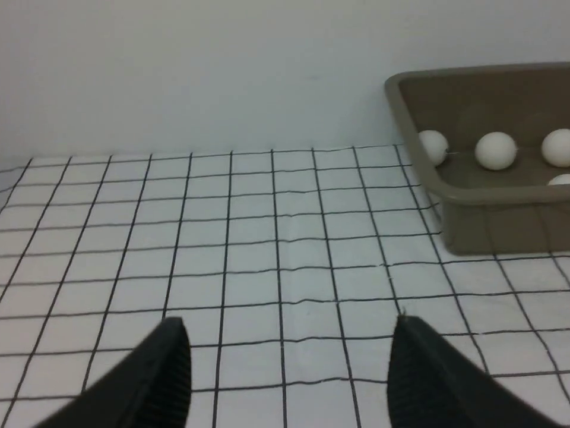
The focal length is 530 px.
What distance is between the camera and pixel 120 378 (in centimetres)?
8.8

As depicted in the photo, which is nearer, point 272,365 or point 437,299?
point 272,365

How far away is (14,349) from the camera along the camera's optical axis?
1.337 feet

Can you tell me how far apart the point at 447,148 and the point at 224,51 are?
0.843 ft

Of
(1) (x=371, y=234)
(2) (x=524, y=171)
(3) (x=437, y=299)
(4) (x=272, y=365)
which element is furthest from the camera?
(2) (x=524, y=171)

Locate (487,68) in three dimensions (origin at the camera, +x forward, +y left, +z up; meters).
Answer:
(0.557, -0.207, 0.150)

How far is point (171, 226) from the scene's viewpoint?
0.522 meters

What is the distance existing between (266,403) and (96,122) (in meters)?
0.396

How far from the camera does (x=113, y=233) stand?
0.517 m

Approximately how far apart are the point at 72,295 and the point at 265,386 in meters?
0.190

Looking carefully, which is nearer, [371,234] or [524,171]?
[371,234]

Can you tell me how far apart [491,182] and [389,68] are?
0.526ft

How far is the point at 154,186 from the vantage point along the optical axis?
0.577 m

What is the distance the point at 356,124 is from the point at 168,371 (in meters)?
0.546

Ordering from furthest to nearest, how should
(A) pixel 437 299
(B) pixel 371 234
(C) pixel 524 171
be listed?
1. (C) pixel 524 171
2. (B) pixel 371 234
3. (A) pixel 437 299

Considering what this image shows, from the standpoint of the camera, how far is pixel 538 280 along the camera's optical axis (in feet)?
1.470

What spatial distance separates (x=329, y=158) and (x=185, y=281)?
234 millimetres

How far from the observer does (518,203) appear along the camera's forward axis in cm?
41.9

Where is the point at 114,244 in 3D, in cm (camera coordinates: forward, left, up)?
(50.4, 16.0, -2.8)

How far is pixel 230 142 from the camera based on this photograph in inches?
24.75

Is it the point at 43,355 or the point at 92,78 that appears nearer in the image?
the point at 43,355

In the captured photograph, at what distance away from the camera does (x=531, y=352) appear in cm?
39.1

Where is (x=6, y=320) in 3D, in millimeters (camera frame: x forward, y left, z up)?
(431, 224, -86)
